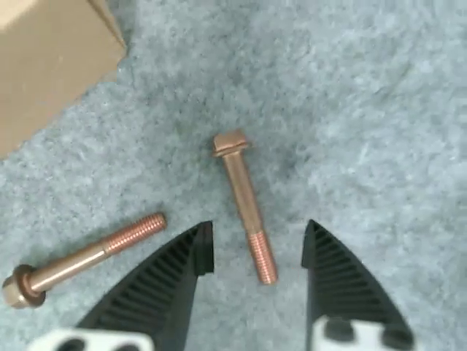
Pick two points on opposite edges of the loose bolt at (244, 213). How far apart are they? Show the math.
True size: about 7.3 cm
Opposite edges: (227, 133), (260, 281)
Size in the image = sqrt((260 - 227)^2 + (281 - 133)^2) = 152 px
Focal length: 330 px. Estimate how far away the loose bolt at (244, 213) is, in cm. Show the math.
Distance from the camera = focal length * true size / size in the image = 330 * 7.3 / 152 = 15.8 cm
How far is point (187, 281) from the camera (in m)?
0.10
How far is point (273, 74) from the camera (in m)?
0.16
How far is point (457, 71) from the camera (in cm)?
16.8
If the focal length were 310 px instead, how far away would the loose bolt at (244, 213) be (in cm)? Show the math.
Distance from the camera = focal length * true size / size in the image = 310 * 7.3 / 152 = 14.9 cm
